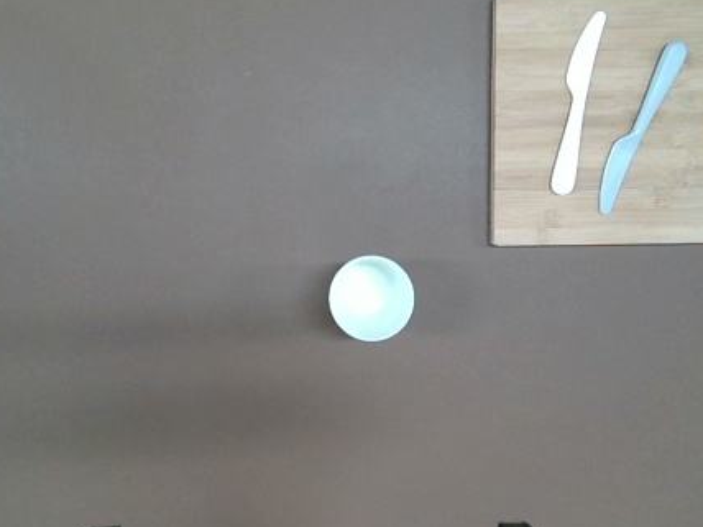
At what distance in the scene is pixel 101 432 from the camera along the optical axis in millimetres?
659

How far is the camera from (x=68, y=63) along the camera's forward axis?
62.8 centimetres

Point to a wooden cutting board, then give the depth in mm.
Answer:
[661, 117], 626 mm

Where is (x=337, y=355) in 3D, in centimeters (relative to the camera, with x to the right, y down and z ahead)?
(-1.4, 9.5, 65.4)

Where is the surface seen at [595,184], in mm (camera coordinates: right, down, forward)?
(240, -77, 630)

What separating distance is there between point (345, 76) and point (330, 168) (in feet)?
0.294

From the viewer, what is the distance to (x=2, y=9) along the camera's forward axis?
0.623 m

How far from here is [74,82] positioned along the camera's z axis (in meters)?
0.629

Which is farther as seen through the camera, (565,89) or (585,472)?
(585,472)

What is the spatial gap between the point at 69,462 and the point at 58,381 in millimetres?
88

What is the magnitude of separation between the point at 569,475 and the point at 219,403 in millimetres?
381

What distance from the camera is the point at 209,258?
0.645m

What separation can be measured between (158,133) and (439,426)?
0.412m

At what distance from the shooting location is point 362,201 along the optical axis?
2.105 ft

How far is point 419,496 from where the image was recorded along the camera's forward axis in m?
0.667

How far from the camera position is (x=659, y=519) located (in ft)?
2.204
